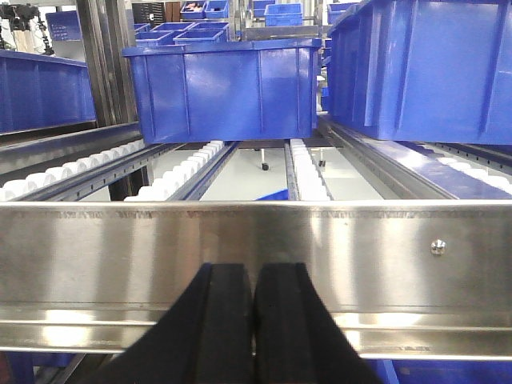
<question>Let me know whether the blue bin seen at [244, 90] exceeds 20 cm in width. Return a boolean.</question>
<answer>false</answer>
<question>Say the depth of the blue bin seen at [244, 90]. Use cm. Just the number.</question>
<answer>68.2</answer>
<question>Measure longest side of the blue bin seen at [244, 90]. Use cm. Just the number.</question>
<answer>31.5</answer>
